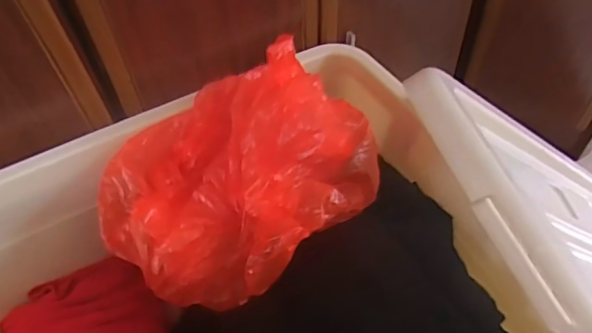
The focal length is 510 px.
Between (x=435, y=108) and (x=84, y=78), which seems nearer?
(x=435, y=108)

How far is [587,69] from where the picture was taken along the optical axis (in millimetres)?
1003

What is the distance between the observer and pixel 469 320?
0.534 metres

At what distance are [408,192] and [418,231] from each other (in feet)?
0.177

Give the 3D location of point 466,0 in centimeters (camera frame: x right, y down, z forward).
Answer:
(30.8, -30.0, 91.5)

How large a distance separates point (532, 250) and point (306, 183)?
0.681ft

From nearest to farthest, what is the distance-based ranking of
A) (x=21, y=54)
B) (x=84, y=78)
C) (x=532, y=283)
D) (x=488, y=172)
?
(x=532, y=283) < (x=488, y=172) < (x=21, y=54) < (x=84, y=78)

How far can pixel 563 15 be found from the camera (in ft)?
3.118

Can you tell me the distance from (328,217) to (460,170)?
0.437ft

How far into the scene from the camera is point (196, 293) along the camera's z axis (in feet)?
1.705

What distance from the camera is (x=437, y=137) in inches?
19.56

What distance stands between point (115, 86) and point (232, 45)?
16.3 cm

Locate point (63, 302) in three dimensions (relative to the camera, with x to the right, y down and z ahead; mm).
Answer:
(-322, 189, 699)

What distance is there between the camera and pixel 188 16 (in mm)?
626

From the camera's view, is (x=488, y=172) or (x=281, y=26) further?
(x=281, y=26)

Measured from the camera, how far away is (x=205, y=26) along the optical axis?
0.644m

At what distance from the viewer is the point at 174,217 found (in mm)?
548

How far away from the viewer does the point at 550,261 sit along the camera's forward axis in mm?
395

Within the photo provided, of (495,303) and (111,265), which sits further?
(111,265)

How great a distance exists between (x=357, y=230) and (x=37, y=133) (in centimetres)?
41.8

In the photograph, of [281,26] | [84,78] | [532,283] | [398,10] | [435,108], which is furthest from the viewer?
[398,10]

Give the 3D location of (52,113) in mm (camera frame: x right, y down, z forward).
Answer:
(-304, -65, 630)

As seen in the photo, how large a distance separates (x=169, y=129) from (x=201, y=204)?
0.135 metres
